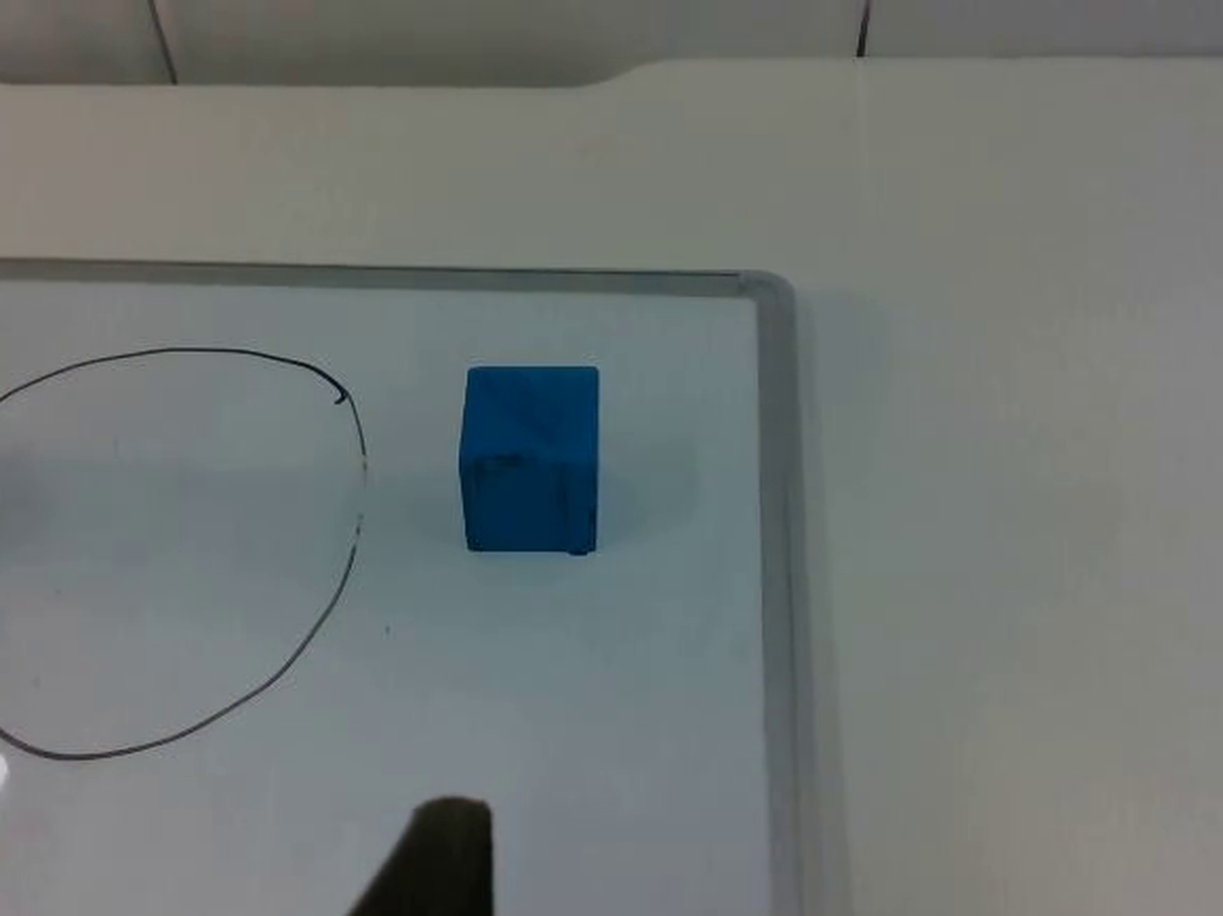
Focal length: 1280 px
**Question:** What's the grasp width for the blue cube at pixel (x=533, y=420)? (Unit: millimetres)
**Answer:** It measures about 48 mm.

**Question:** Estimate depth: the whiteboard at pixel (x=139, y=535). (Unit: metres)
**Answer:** 0.499 m, roughly.

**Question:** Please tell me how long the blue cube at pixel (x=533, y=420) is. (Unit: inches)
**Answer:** It's 2.7 in long.

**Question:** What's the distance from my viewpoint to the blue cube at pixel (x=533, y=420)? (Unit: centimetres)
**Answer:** 45.9 cm, roughly.

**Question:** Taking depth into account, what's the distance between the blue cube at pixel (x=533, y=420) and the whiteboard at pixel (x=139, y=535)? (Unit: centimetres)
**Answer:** Straight line: 16.4 cm.

